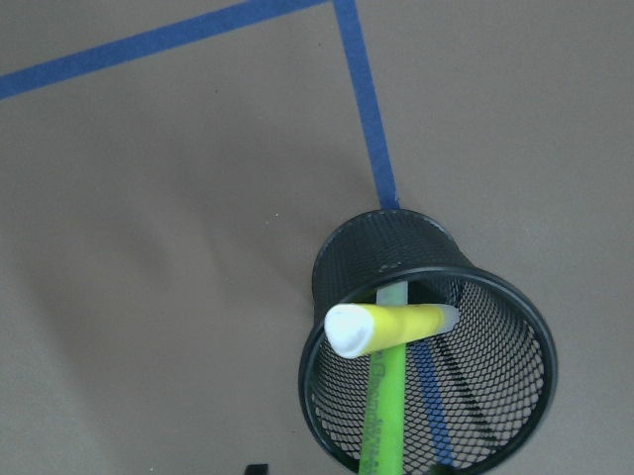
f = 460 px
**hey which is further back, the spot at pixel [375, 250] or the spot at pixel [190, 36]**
The spot at pixel [190, 36]

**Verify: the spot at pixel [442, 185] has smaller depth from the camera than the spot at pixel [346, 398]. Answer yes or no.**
No

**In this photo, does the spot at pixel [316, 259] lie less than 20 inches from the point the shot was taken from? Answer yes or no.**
Yes

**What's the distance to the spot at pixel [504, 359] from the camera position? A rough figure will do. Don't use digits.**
Eight inches

